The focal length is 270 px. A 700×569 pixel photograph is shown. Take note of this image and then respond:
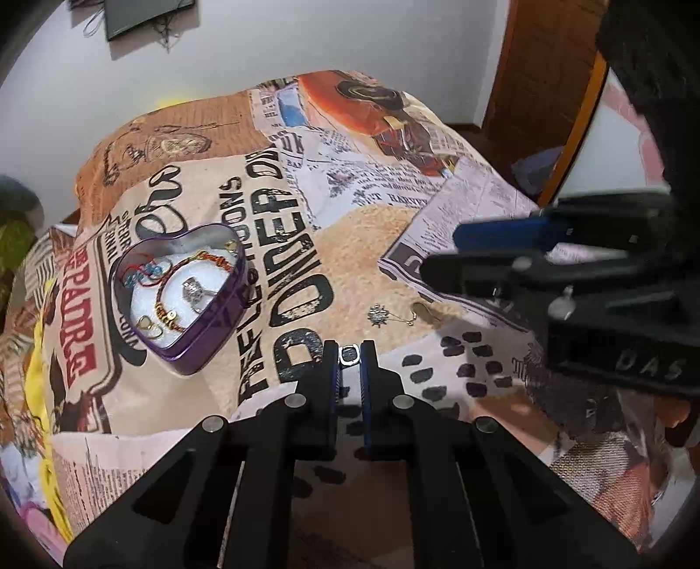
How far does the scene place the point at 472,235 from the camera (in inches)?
4.84

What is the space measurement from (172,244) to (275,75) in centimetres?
125.9

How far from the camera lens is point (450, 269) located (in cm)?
10.5

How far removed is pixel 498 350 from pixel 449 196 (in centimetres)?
19.7

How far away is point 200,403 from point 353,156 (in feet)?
1.089

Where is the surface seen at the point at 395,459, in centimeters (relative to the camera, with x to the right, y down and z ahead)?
(1.3, 5.3, 6.7)

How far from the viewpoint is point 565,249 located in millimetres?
239

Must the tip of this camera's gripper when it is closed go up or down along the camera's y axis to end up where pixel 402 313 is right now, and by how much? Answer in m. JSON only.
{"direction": "up", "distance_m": 0.018}

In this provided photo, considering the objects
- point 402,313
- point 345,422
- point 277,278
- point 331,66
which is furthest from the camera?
point 331,66

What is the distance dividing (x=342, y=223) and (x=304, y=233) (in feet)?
0.120

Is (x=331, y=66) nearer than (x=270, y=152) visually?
No

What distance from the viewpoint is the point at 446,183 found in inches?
11.34

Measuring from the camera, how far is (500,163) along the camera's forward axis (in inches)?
59.98

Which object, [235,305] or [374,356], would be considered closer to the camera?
[374,356]

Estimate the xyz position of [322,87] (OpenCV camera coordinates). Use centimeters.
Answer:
(-6.6, -45.7, 50.9)

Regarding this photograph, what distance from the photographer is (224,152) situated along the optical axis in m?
0.330

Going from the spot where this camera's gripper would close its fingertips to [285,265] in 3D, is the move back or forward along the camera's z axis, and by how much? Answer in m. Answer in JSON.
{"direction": "forward", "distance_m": 0.059}

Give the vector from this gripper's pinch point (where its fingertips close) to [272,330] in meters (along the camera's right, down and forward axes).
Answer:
(-0.041, -0.009, 0.007)

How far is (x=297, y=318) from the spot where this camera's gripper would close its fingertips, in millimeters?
32

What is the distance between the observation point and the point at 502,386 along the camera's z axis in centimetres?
10.8

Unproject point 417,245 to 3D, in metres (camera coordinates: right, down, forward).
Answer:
(0.047, -0.026, 0.186)

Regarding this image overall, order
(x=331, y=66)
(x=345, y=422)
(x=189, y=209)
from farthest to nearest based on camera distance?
(x=331, y=66)
(x=189, y=209)
(x=345, y=422)

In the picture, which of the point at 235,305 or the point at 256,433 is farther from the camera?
the point at 235,305

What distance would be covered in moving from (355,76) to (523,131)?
156.2 centimetres

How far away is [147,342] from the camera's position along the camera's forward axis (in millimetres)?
114

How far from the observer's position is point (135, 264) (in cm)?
15.3

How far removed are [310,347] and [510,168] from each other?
191.1 cm
